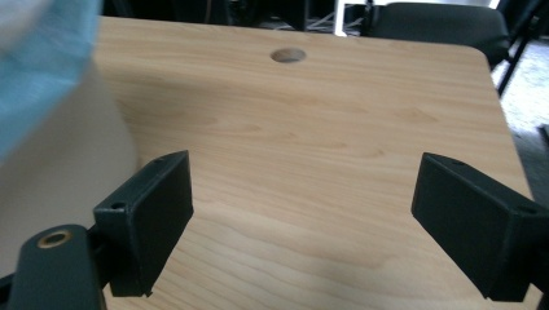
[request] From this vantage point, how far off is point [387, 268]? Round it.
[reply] Depth: 7 inches.
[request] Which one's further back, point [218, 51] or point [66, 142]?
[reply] That's point [218, 51].
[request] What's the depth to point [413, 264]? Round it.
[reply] Looks like 7 inches.
